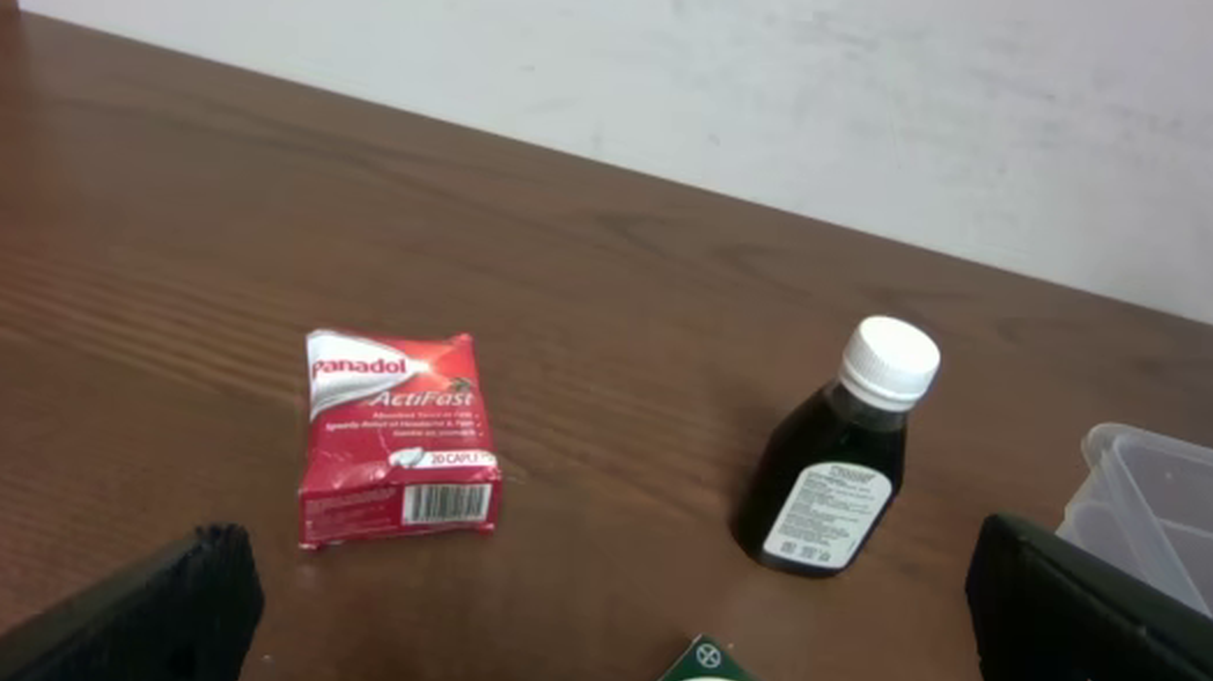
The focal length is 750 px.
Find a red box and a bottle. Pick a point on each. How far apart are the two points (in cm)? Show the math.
Red box: at (401, 478), depth ≈ 26.5 cm
Bottle: at (829, 473), depth ≈ 27.6 cm
Difference across the image ≈ 15.5 cm
Depth difference = 27.6 - 26.5 = 1.1 cm
Straight-line distance = √(difference across the image² + depth difference²) = √(15.5² + 1.1²) = 15.5 cm
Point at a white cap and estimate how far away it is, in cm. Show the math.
Location: (892, 357)
Opposite edges: (848, 343), (929, 384)
Apparent size = √((929 - 848)² + (384 - 343)²) = 91 px
True size ≈ 3.0 cm
Distance = focal length · true size / apparent size = 750 · 3.0 / 91 = 24.7 cm
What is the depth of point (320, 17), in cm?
59.4
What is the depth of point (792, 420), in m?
0.289
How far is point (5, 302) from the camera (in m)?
0.341
